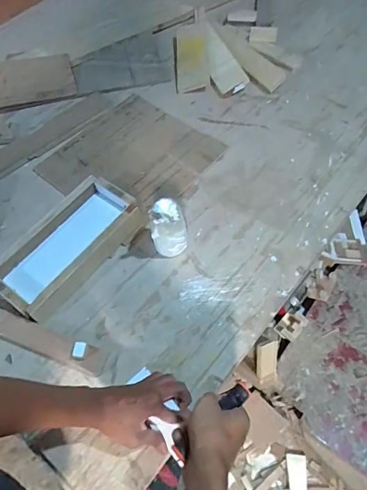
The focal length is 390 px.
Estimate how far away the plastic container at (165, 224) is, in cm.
69.9
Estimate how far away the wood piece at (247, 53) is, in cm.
100.0
